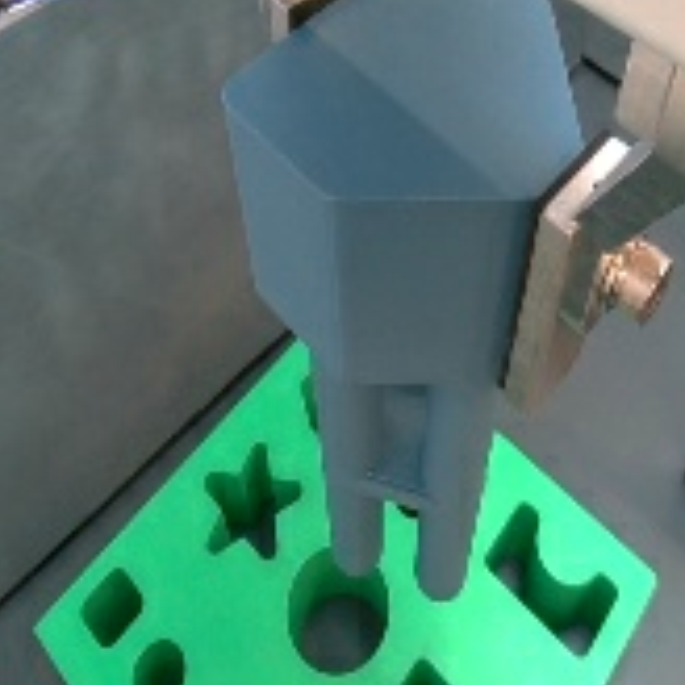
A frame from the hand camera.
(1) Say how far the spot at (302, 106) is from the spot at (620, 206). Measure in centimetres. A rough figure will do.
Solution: ~6 cm.
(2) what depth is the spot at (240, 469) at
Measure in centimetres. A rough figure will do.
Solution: ~37 cm.
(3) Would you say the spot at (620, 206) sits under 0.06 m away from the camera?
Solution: No.
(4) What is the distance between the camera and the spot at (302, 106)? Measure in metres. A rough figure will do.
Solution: ~0.13 m.
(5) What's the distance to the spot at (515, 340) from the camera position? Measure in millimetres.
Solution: ~134 mm.
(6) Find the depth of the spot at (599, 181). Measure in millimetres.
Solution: ~111 mm.
